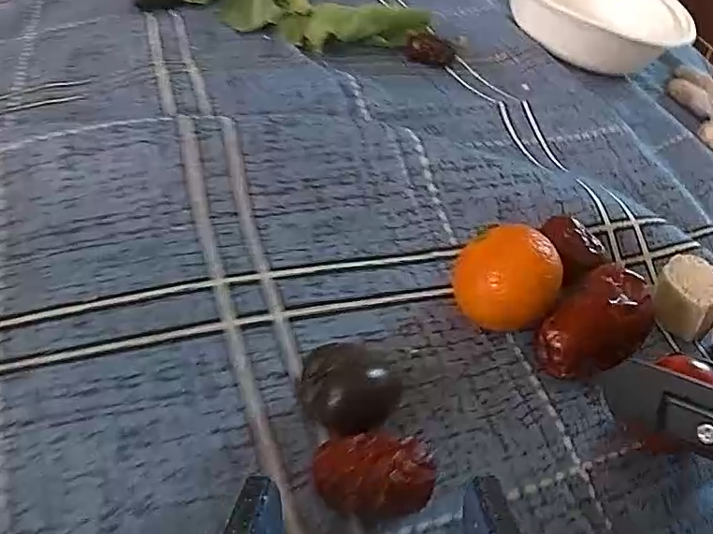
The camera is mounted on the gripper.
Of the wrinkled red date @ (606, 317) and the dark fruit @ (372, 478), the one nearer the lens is the dark fruit.
